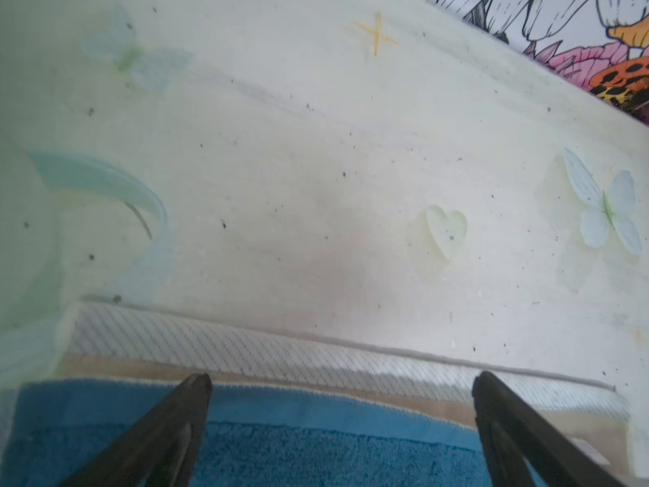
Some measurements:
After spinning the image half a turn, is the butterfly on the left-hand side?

yes

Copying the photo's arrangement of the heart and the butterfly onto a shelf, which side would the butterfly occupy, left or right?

right

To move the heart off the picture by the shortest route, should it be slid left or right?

right

